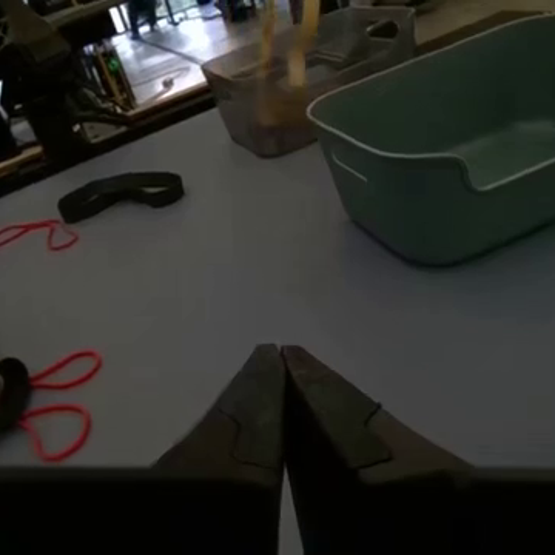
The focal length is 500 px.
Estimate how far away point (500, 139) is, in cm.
38.5
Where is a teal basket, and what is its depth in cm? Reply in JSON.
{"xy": [511, 128], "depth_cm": 38.7}
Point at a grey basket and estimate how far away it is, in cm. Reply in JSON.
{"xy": [287, 131], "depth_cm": 48.8}
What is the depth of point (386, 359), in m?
0.249
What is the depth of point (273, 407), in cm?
7.4
